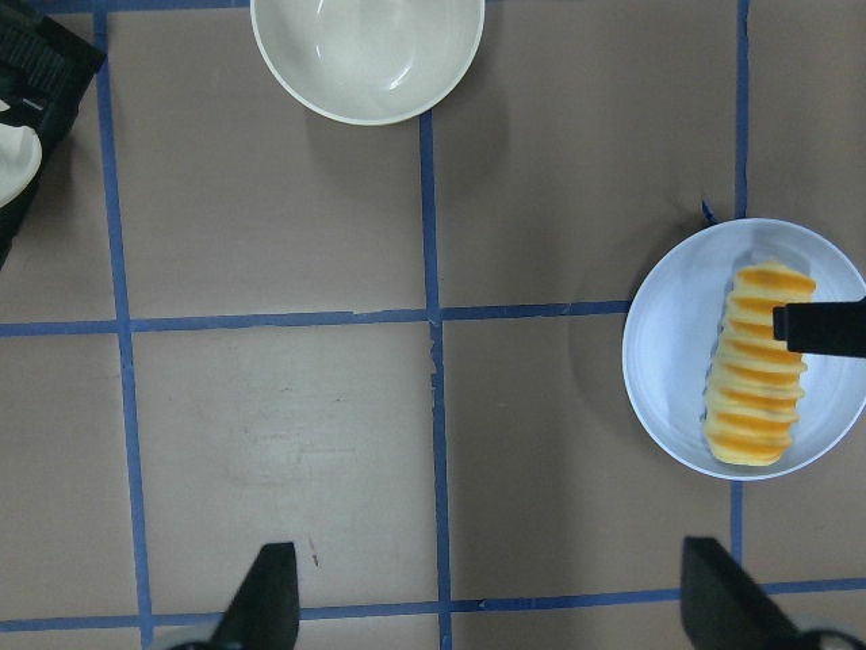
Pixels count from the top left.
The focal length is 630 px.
Input: In this image, how far are the gripper's fingertips from the bread at (753, 382) (mm)? Use a full sentence.
Output: From the fingertips, the distance to the bread at (753, 382) comes to 368 mm.
Input: I need to line up with the plate at (674, 314). How far sideways (mm)? Use a full sentence.
Output: The lateral move that lines the hand up with the plate at (674, 314) is 172 mm right.
Input: How far is the plate at (674, 314) beyond where the jaws currently end, along the gripper axis (mm)? Use a full sentence.
Output: Along the gripper's pointing direction, the plate at (674, 314) lies ahead of the fingertips by 339 mm.
Input: End effector frame, image vertical: up or down toward the plate at (674, 314)? Use a full sentence.
Output: As shown by the wrist cam, the gripper reaches the plate at (674, 314) in aim by moving up.
